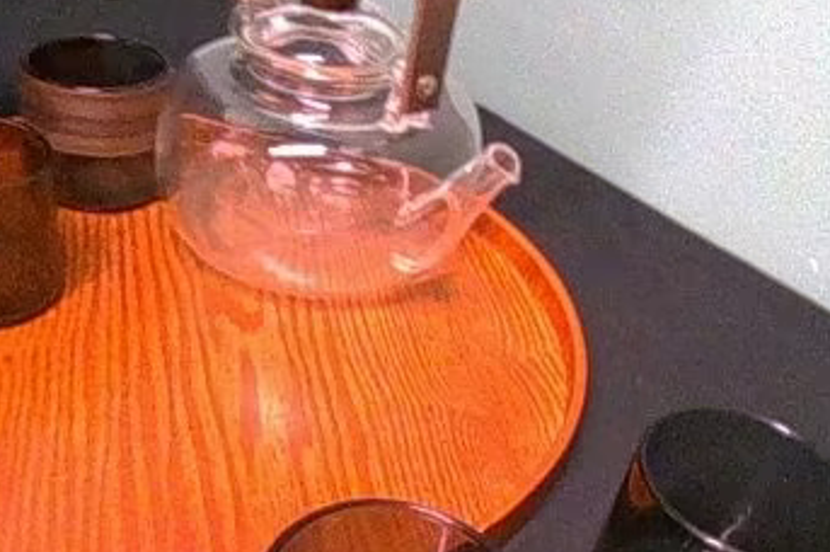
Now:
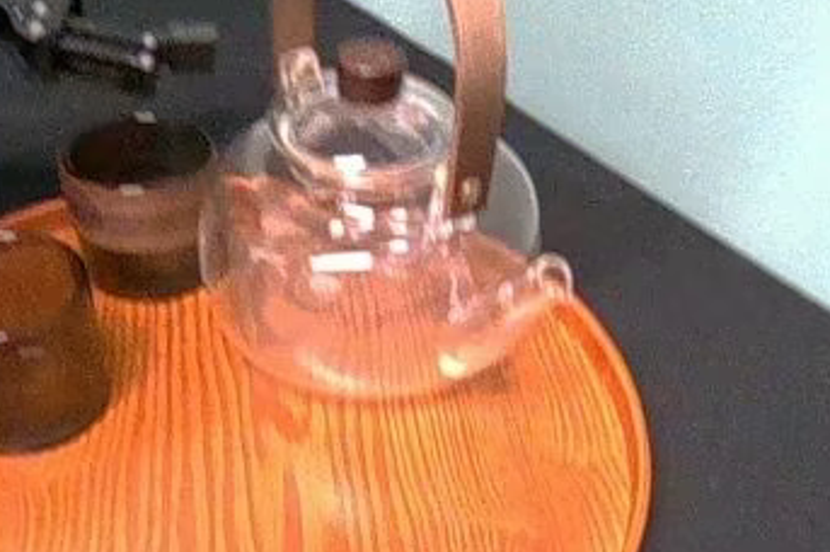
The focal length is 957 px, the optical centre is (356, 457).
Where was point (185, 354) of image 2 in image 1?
[137, 257]
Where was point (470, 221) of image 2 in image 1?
[424, 118]
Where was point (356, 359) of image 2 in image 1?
[310, 252]
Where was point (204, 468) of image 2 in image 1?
[161, 349]
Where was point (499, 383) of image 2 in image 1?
[441, 294]
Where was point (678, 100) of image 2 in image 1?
[595, 68]
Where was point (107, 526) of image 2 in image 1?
[66, 392]
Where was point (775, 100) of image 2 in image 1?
[684, 64]
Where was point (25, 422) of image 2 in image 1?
out of view
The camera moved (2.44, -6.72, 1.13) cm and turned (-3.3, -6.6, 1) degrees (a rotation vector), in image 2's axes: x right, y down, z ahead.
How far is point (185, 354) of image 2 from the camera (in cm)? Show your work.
Match in image 1: (137, 257)
Lens distortion: small
With the camera's turn undone = (137, 257) rotated by (3.3, 6.6, -1) degrees = (244, 206)
Parallax in y = 206 − 354 = -148 px
Pixels from centre = 206 − 457 = -251 px
Depth = (focal length × move down − pixels from centre × move ahead) ÷ parallax = (957 × (-6.72) − (-251) × 1.13) ÷ (-148) = (-6431.04 − (-283.63)) ÷ (-148) = -6147.41 ÷ (-148) = 41.5 cm
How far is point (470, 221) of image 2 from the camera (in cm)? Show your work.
Match in image 1: (424, 118)
Lens distortion: small
With the camera's turn undone = (424, 118) rotated by (3.3, 6.6, -1) degrees = (532, 47)
Parallax in y = 47 − 221 = -174 px
Pixels from centre = 47 − 457 = -410 px
Depth = (focal length × move down − pixels from centre × move ahead) ÷ parallax = (957 × (-6.72) − (-410) × 1.13) ÷ (-174) = (-6431.04 − (-463.3)) ÷ (-174) = -5967.74 ÷ (-174) = 34.3 cm
